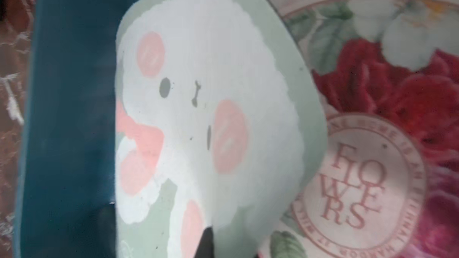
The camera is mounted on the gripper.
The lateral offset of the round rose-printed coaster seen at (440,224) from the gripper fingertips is 0.09 m to the right.
